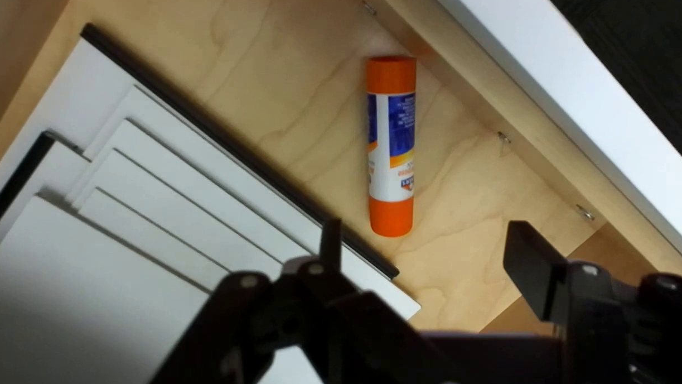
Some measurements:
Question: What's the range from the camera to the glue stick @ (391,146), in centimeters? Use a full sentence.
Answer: From the lens, the glue stick @ (391,146) is about 22.7 cm away.

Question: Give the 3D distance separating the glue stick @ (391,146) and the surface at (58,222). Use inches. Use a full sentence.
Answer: Going straight from the glue stick @ (391,146) to the surface at (58,222) covers 7.4 in.

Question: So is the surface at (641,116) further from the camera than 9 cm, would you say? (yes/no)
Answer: yes

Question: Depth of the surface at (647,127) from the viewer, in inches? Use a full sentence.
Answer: The depth of the surface at (647,127) is 5.8 in.

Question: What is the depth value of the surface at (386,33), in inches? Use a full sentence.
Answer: The camera is separated from the surface at (386,33) by 8.9 in.

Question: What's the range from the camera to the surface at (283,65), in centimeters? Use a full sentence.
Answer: In camera coordinates, the surface at (283,65) has a depth of 22.7 cm.

